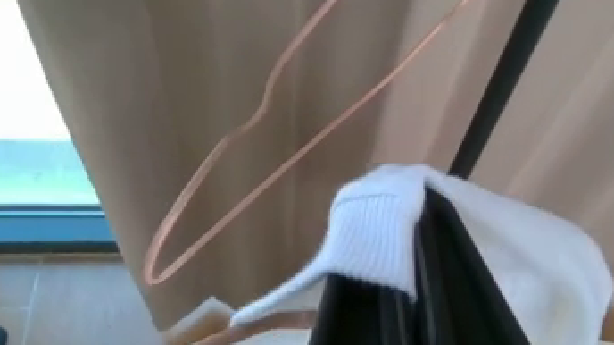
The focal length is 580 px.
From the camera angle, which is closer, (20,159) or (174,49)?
(174,49)

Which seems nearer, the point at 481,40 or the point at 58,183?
the point at 481,40

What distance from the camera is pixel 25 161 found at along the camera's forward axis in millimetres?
1290

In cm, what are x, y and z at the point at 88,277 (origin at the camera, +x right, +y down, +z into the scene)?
(-50.4, 24.5, 134.4)

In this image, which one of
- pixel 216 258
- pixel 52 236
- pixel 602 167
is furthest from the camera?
pixel 52 236

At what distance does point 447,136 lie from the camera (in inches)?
31.56

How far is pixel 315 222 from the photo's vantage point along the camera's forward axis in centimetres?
104.0

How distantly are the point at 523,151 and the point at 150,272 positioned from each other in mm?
650

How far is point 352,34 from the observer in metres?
0.653

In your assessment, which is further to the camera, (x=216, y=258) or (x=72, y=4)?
(x=216, y=258)

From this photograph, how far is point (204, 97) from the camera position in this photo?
74.1 centimetres

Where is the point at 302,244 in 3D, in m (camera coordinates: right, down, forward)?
(-0.009, 0.142, 1.132)

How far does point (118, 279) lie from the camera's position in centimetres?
134.7

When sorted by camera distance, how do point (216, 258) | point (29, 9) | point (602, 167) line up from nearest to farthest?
point (29, 9), point (602, 167), point (216, 258)

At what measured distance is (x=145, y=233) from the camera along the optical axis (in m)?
0.972

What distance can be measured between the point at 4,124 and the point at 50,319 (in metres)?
0.428

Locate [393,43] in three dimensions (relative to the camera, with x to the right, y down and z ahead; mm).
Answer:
(94, -139, 633)

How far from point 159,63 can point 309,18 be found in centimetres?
19.9

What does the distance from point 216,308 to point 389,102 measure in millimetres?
785

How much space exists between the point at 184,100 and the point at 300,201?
0.315 m

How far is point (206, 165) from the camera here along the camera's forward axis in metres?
0.812

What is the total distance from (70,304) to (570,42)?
1153mm

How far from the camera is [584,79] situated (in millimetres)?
663
